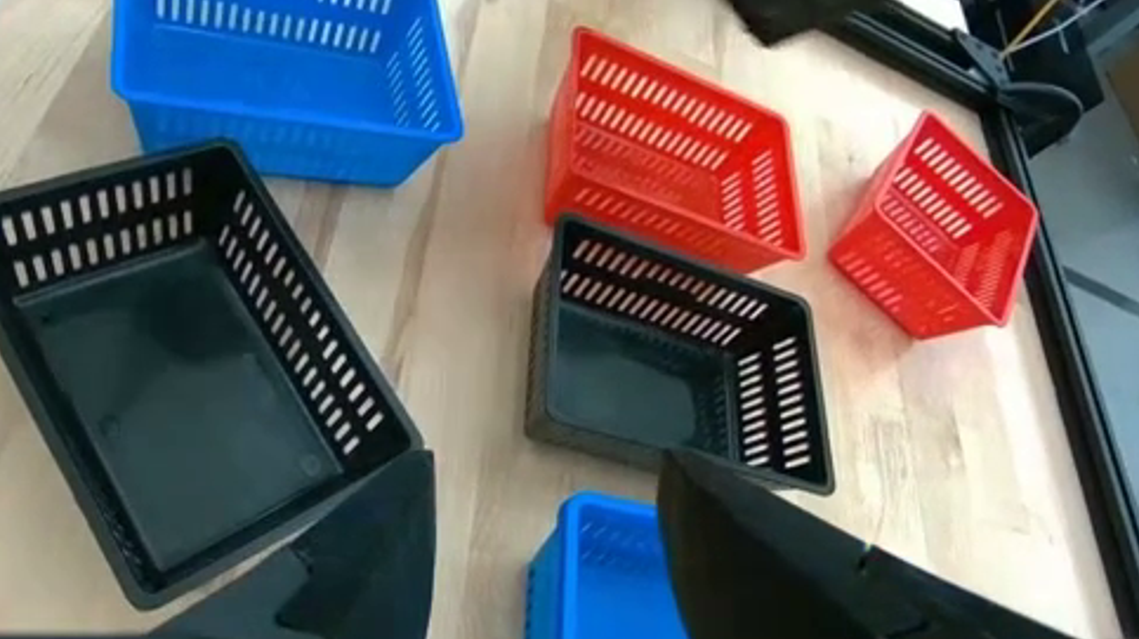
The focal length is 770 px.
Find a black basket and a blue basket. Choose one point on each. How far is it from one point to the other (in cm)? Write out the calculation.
Black basket: pixel (215, 406), depth: about 31.6 cm
Blue basket: pixel (277, 34), depth: about 40.6 cm
Gap in the image plane: about 19.1 cm
Depth gap = 40.6 - 31.6 = 9.0 cm
Total distance = sqrt(gap in the image plane^2 + depth gap^2) = sqrt(19.1^2 + 9.0^2) = 21.1 cm
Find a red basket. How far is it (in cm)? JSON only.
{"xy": [670, 168], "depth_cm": 49.7}
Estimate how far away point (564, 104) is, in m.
0.42
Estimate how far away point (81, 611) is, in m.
0.27
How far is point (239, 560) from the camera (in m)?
0.25
